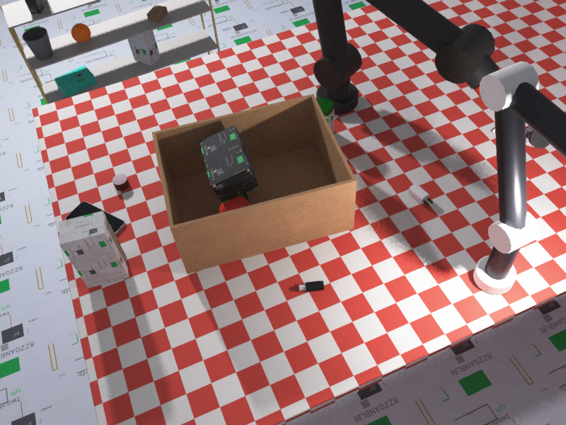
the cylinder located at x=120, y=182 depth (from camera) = 1.40 meters.
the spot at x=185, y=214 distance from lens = 1.35 meters.
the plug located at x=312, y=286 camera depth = 1.19 meters.
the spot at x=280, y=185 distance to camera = 1.39 meters.
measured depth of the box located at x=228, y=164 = 1.22 meters.
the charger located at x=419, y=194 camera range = 1.31 meters.
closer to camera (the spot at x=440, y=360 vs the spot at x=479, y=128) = The spot at x=479, y=128.
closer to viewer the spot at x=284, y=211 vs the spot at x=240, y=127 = The spot at x=284, y=211.
